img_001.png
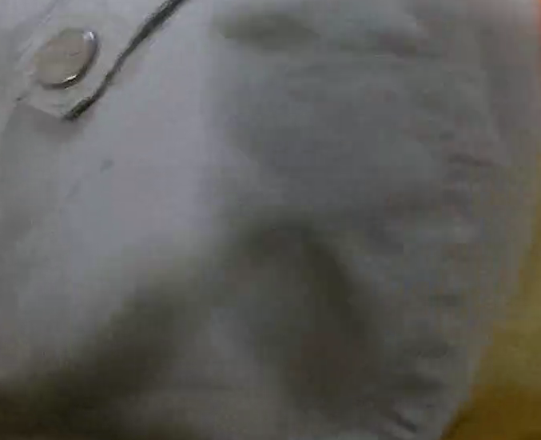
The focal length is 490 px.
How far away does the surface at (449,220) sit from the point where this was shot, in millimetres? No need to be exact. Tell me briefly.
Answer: About 78 mm.
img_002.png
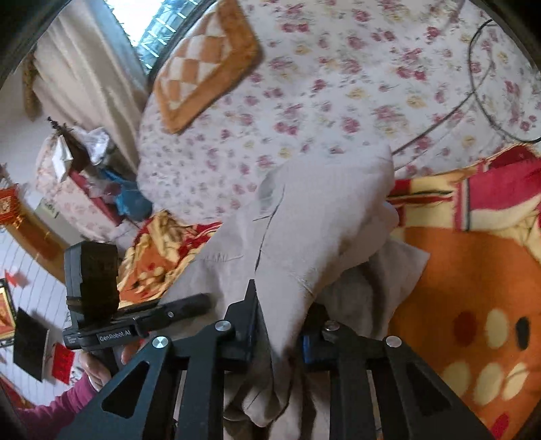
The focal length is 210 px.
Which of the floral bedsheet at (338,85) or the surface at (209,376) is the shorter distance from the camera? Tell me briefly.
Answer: Pretty sure it's the surface at (209,376).
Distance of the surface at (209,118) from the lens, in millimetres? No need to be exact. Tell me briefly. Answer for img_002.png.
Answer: Its depth is about 461 mm.
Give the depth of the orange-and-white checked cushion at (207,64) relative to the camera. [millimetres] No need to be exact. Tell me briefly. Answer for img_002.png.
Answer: Close to 349 mm.
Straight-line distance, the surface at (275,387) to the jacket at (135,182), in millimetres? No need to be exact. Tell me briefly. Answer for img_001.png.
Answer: Straight line: 44 mm.
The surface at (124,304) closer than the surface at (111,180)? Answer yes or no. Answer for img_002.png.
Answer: yes
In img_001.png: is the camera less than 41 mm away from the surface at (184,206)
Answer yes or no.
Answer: no
